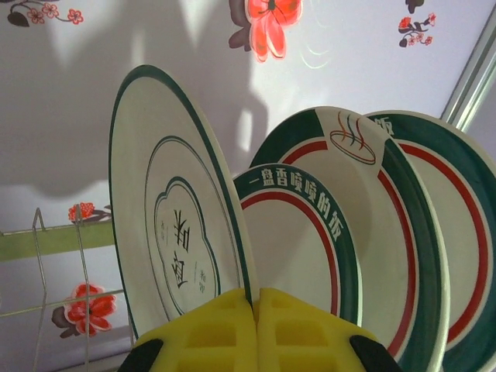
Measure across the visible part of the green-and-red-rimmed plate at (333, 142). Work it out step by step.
Physical size ≈ 14.9 cm
Edges: (296, 114), (446, 331)
Size in pixels = sqrt((446 - 296)^2 + (331 - 114)^2) = 264 px
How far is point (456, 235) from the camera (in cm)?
17.5
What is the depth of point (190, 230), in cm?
14.7
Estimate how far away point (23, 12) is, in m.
0.260
